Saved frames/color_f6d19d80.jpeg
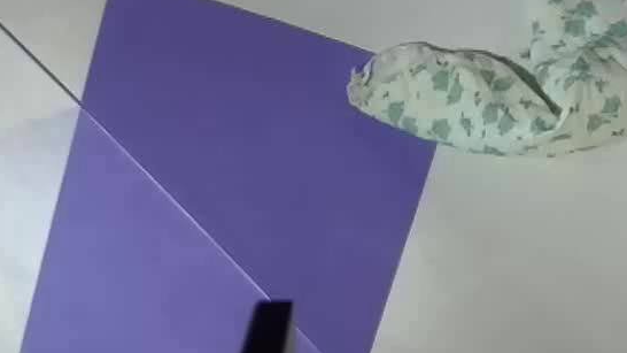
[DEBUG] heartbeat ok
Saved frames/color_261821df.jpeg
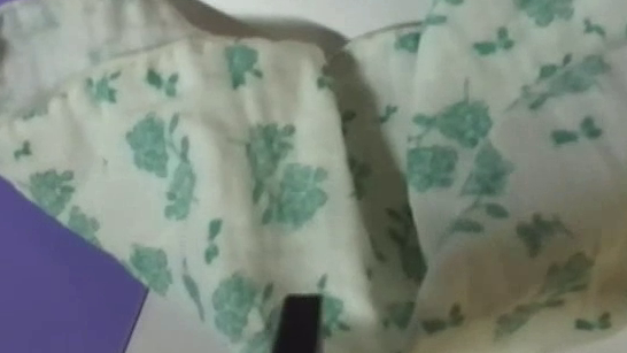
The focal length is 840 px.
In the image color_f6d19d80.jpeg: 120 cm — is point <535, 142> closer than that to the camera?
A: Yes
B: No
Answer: A
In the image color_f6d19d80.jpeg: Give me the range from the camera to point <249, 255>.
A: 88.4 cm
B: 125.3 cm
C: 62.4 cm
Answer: C
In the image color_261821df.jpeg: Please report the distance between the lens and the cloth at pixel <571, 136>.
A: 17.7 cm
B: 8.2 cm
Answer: A
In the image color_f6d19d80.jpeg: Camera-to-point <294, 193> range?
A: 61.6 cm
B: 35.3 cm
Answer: A
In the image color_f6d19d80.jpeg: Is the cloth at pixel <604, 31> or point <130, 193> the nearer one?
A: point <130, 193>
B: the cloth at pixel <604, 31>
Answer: B
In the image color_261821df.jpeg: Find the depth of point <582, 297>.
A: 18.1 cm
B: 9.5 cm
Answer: A
